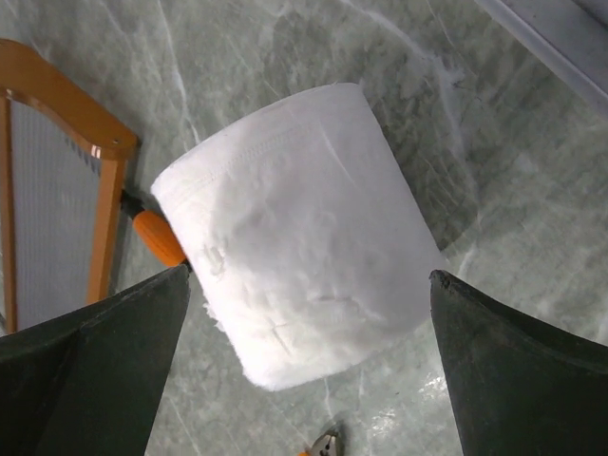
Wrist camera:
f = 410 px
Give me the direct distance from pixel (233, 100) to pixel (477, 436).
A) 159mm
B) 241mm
B
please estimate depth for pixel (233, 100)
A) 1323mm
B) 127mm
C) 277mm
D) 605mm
C
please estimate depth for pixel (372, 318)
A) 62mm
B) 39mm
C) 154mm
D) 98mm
C
